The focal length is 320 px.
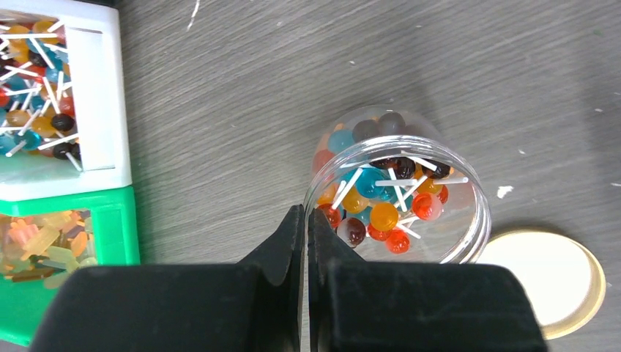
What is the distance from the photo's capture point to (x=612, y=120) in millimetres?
184

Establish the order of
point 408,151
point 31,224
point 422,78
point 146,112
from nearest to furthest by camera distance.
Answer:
1. point 408,151
2. point 422,78
3. point 146,112
4. point 31,224

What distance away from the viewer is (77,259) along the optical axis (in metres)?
0.284

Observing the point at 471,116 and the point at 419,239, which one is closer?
the point at 419,239

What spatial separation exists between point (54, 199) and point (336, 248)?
0.693 feet

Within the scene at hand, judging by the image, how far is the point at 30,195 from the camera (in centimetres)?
19.9

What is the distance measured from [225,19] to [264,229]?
156 millimetres

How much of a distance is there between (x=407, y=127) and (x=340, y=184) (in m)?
0.045

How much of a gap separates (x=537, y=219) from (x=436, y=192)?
0.335 feet

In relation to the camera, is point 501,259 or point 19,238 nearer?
point 501,259

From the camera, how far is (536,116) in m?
0.192

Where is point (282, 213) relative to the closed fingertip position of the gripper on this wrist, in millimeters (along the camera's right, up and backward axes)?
(-19, -9, -97)

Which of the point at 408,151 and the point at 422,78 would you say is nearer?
the point at 408,151

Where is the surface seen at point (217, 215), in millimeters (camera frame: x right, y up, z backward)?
(-76, -31, -260)

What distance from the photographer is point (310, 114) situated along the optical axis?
0.220 metres

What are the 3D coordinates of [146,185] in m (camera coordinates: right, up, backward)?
(-0.138, -0.007, -0.266)

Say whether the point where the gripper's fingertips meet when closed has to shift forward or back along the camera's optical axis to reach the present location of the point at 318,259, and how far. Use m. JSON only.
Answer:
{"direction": "back", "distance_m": 0.063}

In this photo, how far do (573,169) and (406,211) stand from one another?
12.0 cm

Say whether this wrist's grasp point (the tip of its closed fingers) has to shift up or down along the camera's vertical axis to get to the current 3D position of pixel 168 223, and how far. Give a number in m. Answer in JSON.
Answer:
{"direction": "down", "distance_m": 0.021}

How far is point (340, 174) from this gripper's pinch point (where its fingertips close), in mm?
26

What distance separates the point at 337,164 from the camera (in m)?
0.147

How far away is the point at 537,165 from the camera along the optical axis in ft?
0.654

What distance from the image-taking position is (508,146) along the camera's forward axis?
20.0 centimetres

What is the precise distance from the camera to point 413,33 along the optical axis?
0.631ft

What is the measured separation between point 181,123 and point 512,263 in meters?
0.260

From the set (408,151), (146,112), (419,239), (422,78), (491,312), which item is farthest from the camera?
(146,112)

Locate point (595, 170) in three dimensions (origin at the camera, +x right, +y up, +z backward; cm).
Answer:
(17.6, 0.5, -19.4)
